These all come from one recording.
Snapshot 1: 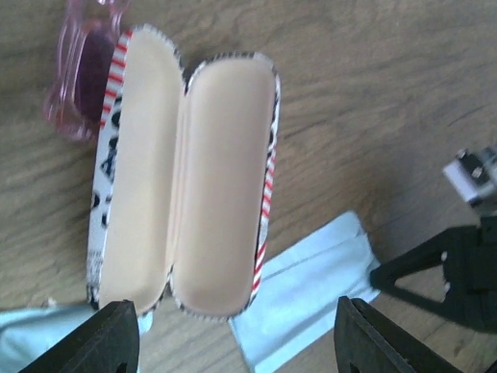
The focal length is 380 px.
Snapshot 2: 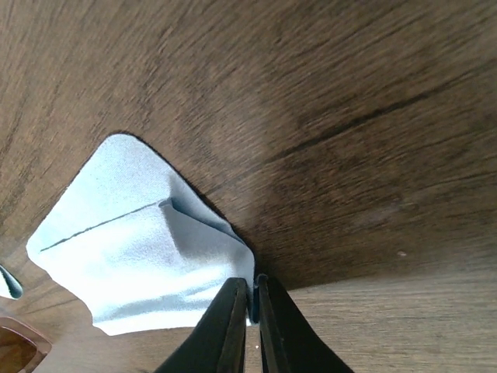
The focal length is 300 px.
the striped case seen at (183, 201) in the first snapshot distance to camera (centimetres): 24.6
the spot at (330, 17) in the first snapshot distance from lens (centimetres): 31.1
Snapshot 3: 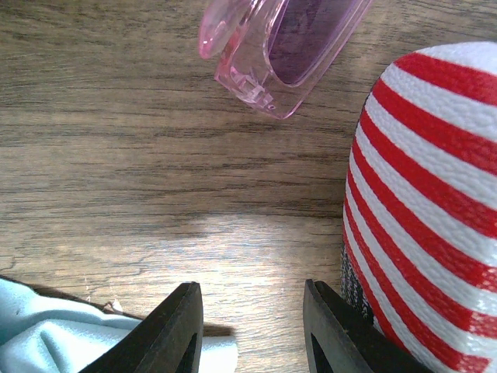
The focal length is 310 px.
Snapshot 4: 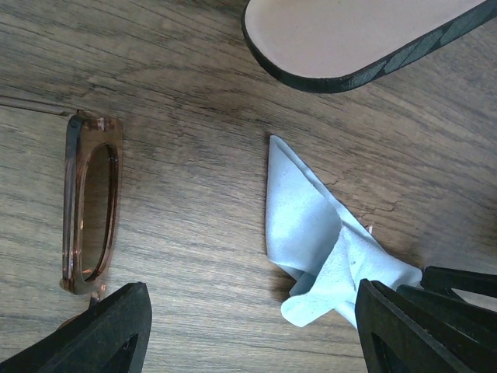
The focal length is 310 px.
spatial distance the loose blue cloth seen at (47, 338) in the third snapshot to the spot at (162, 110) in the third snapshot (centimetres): 9.6
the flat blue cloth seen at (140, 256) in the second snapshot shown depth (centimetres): 11.2
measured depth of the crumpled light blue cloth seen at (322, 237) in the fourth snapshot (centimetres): 15.4
